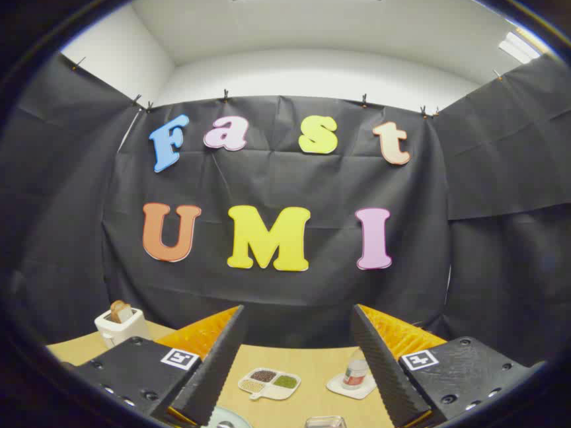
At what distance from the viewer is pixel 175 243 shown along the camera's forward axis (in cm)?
84.0

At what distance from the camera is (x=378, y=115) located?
938 millimetres

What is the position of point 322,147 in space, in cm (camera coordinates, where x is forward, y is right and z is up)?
(90.1, 15.9, 34.1)

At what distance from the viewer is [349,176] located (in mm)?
882

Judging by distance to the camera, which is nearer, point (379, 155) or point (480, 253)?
point (480, 253)

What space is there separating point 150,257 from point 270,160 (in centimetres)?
75.6

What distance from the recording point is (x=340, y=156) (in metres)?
0.899

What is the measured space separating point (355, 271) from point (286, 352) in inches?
18.82

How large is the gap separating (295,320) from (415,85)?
5.858 ft

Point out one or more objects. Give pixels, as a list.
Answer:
- white toaster (120,325)
- white coaster (338,384)
- small clear glass dish (314,425)

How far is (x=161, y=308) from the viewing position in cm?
79.3

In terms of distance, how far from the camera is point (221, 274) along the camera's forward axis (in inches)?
32.47

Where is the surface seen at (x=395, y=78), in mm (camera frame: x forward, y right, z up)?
(1016, 720, 1074)

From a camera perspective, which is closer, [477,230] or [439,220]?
[477,230]

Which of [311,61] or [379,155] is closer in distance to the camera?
[379,155]

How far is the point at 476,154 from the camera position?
64.5 cm

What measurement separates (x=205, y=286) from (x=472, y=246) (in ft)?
3.894

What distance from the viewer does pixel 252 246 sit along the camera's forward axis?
2.765ft
